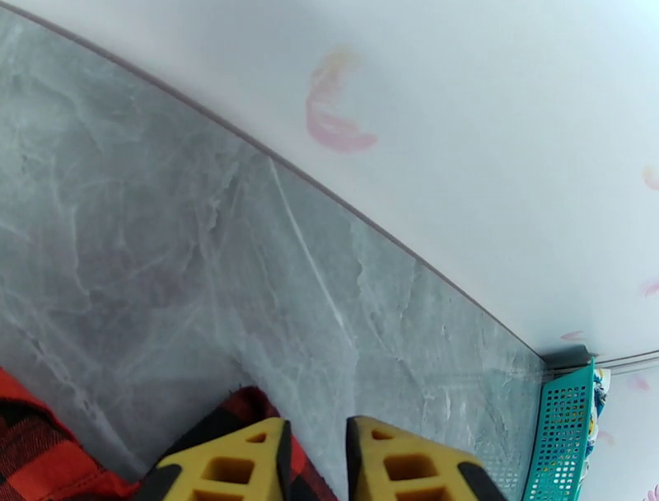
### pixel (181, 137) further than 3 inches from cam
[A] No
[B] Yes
B

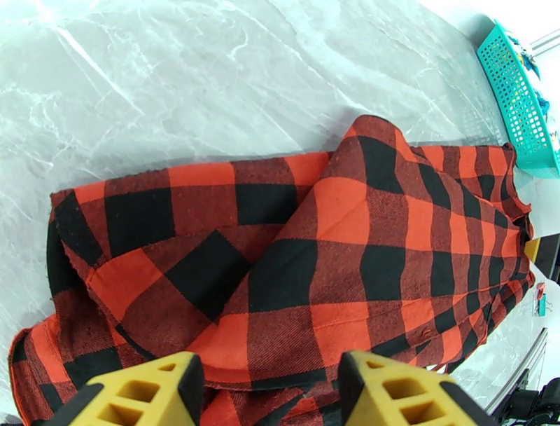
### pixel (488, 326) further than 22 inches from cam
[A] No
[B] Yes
A

